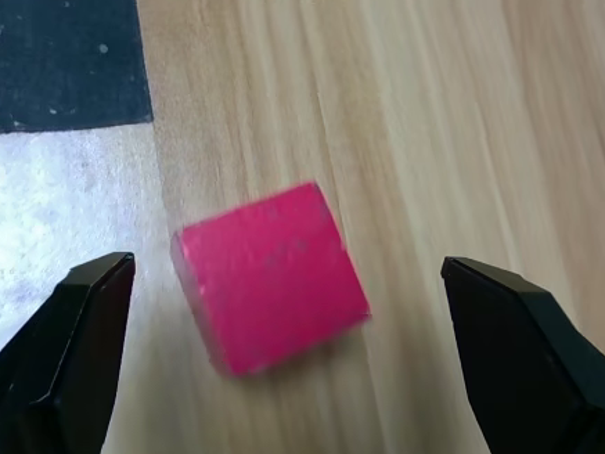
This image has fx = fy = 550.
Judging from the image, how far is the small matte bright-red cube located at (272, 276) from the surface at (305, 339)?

About 0.7 inches apart.

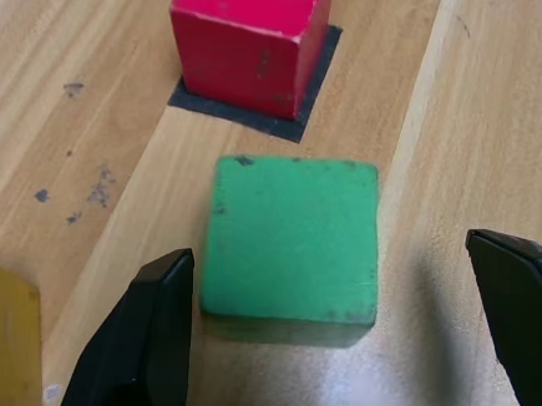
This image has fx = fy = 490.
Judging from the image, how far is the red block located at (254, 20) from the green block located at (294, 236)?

About 2.6 inches apart.

